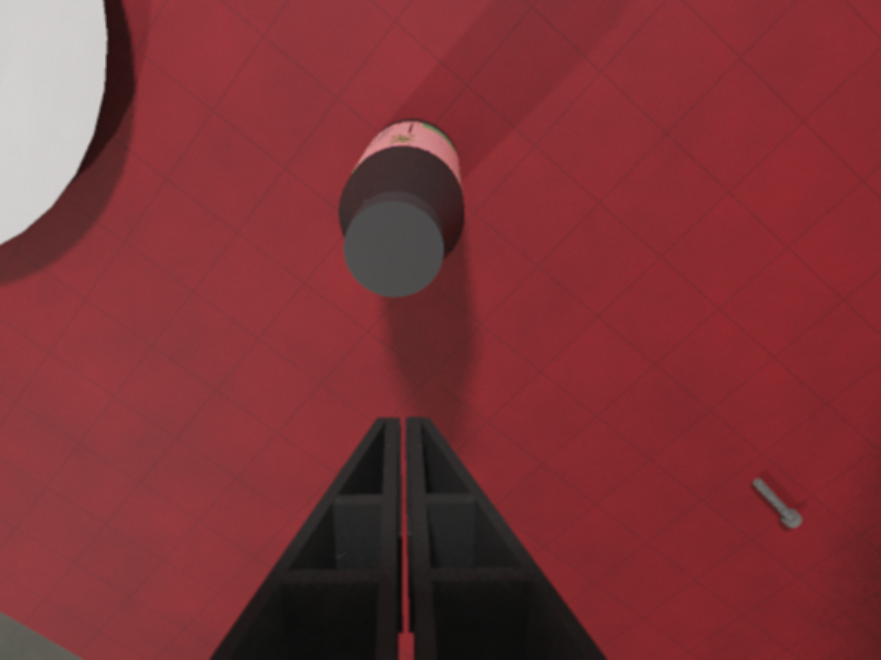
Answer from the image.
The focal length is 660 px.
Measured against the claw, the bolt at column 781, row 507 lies right.
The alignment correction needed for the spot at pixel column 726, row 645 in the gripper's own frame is twenty-one centimetres right and thirty centimetres down.
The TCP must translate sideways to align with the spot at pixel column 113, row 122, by fourteen centimetres left.
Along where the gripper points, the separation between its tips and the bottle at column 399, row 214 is ten centimetres.
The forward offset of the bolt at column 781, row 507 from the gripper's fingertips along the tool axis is twenty-two centimetres.
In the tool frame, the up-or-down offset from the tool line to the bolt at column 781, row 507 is nineteen centimetres down.
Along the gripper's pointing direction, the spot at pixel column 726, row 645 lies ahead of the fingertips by twenty-two centimetres.
